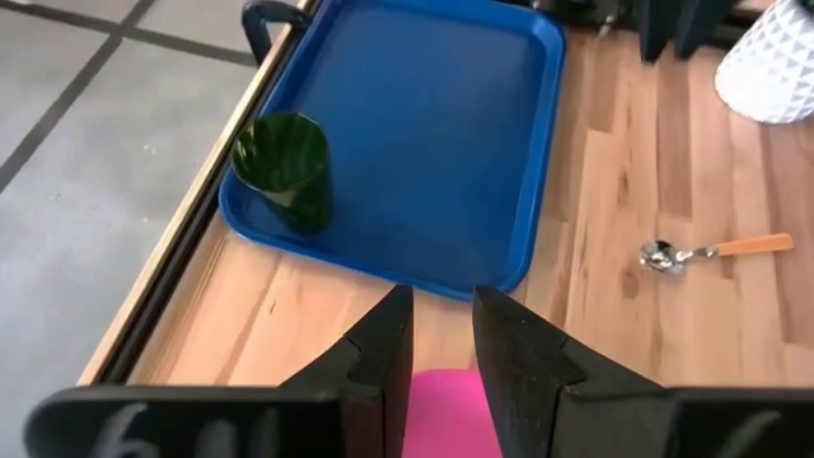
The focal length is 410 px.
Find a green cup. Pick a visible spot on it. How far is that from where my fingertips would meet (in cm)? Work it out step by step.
Where the fingertips would meet: pixel (448, 304), depth ~ 11.0 cm
Green cup: pixel (281, 160), depth ~ 42.0 cm
Forward = object depth - fingertip depth = 42.0 - 11.0 = 31.0 cm
Right of the fingertips ~ -14.1 cm
Down from the fingertips ~ -9.2 cm
Straight-line distance = sqrt(forward**2 + right**2 + down**2) = sqrt(31.0**2 + (-14.1)**2 + (-9.2)**2) = 35.3 cm
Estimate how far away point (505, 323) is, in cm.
8.1
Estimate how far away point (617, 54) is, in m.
0.603
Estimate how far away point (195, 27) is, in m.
1.824
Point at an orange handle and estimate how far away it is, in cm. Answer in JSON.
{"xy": [776, 242], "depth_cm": 47.1}
